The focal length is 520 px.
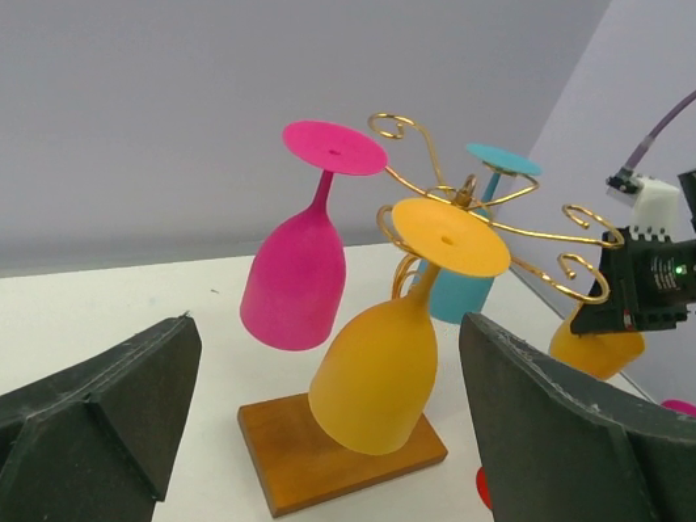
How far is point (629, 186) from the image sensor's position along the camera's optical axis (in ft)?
1.613

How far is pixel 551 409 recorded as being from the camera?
8.0 centimetres

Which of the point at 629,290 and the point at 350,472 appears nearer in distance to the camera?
the point at 629,290

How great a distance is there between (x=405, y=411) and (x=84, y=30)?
505mm

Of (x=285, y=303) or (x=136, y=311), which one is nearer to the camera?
(x=285, y=303)

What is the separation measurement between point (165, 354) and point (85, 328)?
0.559 m

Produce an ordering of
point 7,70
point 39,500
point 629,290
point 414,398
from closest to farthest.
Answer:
1. point 39,500
2. point 414,398
3. point 629,290
4. point 7,70

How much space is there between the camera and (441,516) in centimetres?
53.7

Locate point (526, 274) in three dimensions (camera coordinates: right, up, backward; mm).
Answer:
(353, -27, -1018)

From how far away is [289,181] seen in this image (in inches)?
31.26

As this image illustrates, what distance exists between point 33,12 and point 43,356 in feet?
1.172

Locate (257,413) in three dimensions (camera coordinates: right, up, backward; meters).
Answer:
(-0.098, -0.165, -0.554)

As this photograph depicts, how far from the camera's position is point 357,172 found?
0.338 m

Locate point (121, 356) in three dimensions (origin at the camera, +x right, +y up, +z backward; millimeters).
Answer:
(-46, -19, -103)

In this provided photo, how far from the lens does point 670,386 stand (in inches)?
32.46

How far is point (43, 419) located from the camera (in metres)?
0.072

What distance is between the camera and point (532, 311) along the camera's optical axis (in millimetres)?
900

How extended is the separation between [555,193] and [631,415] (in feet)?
3.229

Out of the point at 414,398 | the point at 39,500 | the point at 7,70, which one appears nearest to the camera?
the point at 39,500

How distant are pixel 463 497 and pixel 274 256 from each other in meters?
0.364

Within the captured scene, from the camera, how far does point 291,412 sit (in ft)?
1.863

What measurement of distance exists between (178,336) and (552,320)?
86.8cm
